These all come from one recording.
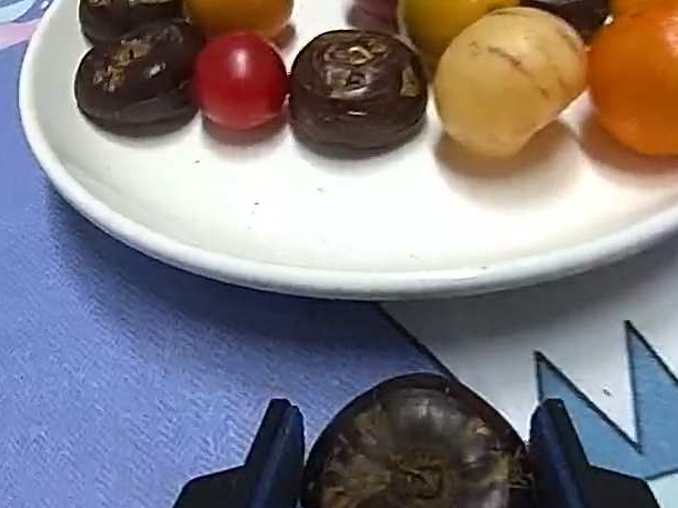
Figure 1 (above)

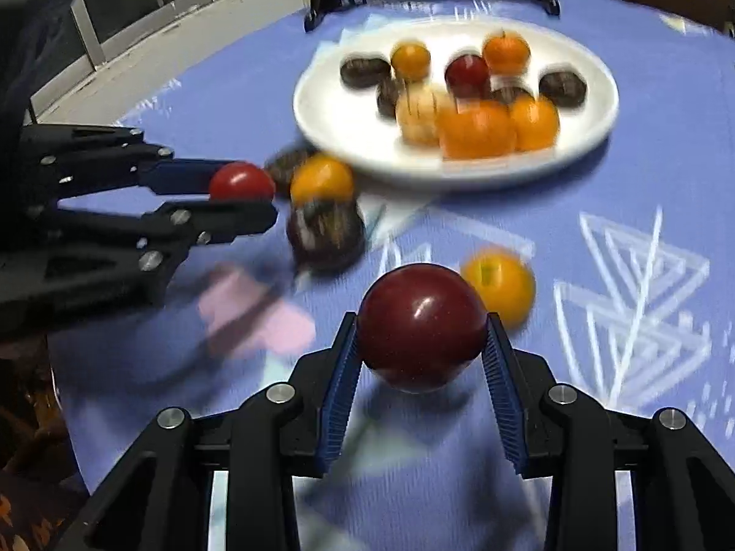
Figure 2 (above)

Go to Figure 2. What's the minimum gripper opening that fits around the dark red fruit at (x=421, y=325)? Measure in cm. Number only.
3.8

